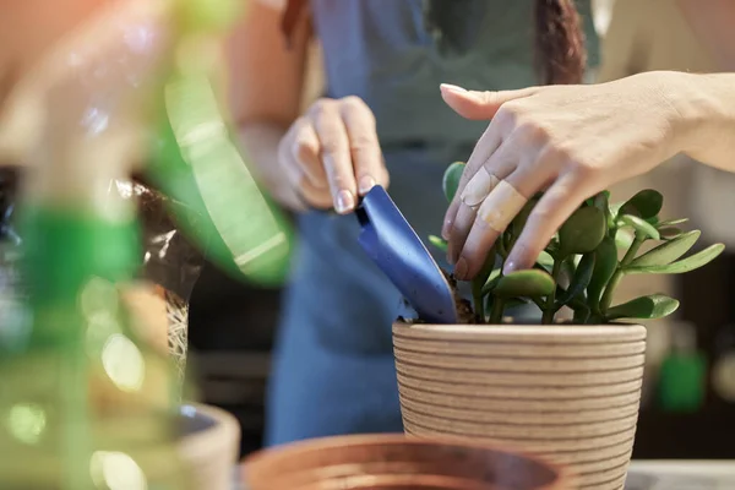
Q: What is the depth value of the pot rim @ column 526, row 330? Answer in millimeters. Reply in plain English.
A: The pot rim @ column 526, row 330 is at a depth of 673 mm.
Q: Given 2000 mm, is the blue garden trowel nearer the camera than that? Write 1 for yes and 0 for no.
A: 1
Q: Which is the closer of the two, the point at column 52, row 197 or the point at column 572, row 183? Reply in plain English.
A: Between the point at column 572, row 183 and the point at column 52, row 197, the nearer to the camera turns out to be the point at column 52, row 197.
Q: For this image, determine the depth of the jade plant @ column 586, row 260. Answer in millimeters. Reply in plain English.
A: Along the camera's viewing axis, the jade plant @ column 586, row 260 is 773 mm out.
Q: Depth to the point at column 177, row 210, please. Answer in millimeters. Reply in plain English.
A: The point at column 177, row 210 is at a depth of 703 mm.
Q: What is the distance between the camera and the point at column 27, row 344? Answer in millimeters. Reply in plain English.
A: The distance from the camera to the point at column 27, row 344 is 530 mm.
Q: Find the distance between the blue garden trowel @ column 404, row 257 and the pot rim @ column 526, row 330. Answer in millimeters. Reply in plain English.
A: The blue garden trowel @ column 404, row 257 and the pot rim @ column 526, row 330 sit about 107 mm from each other.
